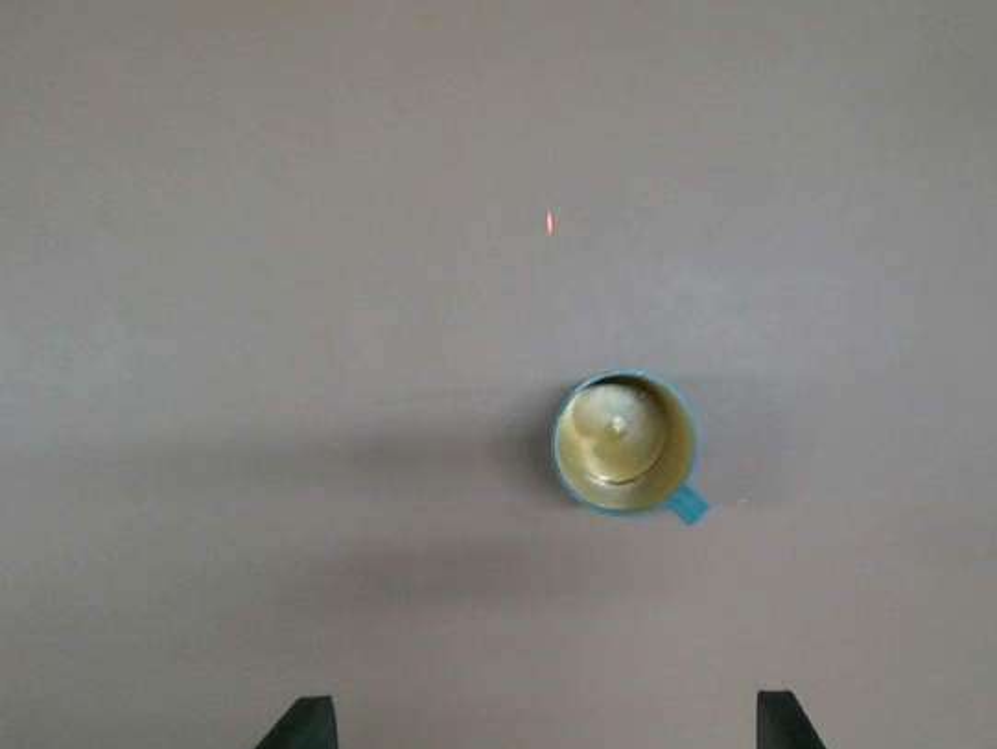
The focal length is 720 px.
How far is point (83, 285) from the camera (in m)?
0.475
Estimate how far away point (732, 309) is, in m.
0.485
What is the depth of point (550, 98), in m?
0.469
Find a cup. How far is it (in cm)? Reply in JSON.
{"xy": [623, 428], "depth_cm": 49.0}
